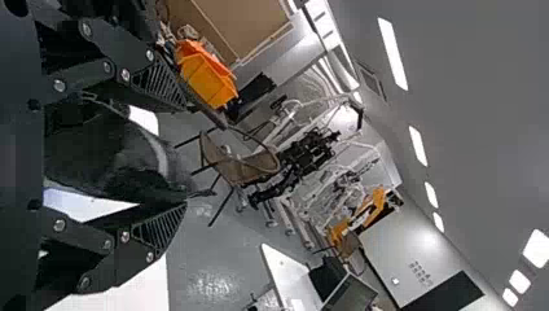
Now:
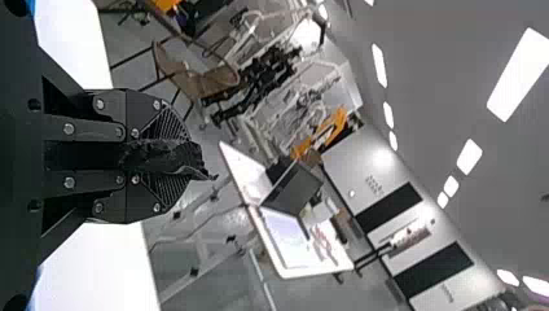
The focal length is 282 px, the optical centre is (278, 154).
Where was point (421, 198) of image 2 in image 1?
[482, 293]
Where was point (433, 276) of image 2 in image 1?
out of view
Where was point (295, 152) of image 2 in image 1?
[332, 233]
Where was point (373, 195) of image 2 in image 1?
[420, 284]
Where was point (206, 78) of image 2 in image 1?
[247, 166]
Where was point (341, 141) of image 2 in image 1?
[380, 221]
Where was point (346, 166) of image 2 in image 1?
[387, 249]
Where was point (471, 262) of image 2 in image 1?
out of view
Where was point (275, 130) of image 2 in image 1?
[311, 210]
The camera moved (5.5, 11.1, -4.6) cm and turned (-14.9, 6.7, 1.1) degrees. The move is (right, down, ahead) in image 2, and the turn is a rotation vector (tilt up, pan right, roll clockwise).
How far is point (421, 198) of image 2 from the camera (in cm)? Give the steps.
Match in image 1: (482, 293)
Lens distortion: small
Without the rotation = (482, 293) rotated by (14.9, -6.7, -1.1) degrees = (423, 201)
Shift in y = 201 − 198 = 3 px, too small to triangulate
Depth by eye ≈ 774.2 cm
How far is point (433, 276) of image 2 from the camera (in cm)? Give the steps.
Match in image 1: out of view, so can't triangulate
Depth by eye ≈ 749.6 cm
